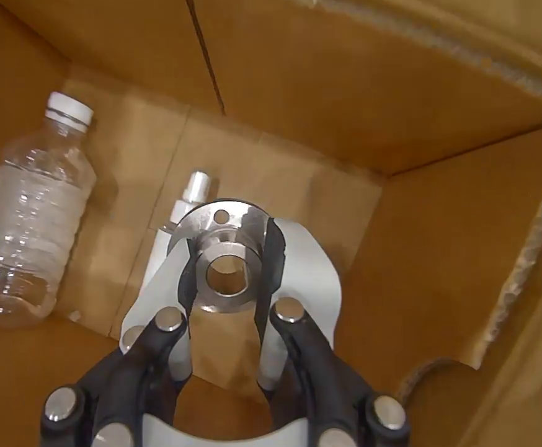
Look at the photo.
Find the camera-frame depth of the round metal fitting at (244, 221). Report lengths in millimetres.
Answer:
137 millimetres
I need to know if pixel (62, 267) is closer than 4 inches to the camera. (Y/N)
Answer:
N
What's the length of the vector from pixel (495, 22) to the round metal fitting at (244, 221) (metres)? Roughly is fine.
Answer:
0.11 metres
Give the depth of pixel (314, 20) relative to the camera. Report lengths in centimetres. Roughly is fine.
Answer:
10 centimetres
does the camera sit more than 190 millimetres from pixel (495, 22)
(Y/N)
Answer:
N
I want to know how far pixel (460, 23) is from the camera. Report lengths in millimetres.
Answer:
90 millimetres
